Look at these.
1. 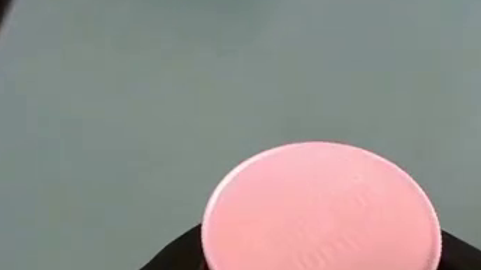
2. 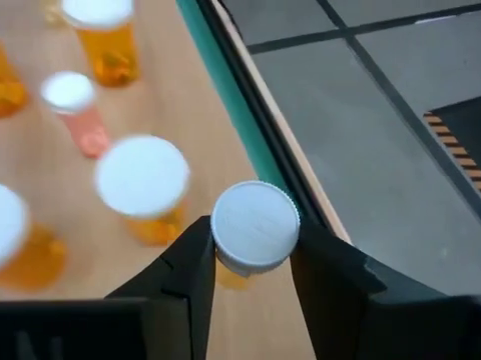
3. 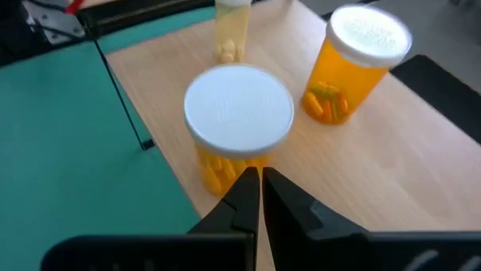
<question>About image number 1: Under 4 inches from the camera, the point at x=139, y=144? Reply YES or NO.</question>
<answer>NO.</answer>
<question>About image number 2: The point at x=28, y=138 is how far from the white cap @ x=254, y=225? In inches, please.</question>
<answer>The distance is about 8.6 inches.</answer>
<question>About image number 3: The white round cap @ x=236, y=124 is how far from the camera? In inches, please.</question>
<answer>It's about 3.9 inches away.</answer>
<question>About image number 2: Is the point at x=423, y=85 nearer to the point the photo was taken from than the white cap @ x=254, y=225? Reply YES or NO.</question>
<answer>NO.</answer>
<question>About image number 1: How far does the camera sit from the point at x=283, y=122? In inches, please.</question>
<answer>About 10.1 inches from the camera.</answer>
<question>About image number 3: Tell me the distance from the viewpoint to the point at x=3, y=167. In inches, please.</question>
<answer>Looks like 11.7 inches.</answer>
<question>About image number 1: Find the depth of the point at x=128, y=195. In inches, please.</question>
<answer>Looks like 9.2 inches.</answer>
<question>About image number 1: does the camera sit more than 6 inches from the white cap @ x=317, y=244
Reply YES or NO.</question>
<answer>NO.</answer>
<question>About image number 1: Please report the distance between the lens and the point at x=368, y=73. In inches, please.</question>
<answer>Around 10.9 inches.</answer>
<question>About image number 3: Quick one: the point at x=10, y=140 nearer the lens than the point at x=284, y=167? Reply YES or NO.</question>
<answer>NO.</answer>
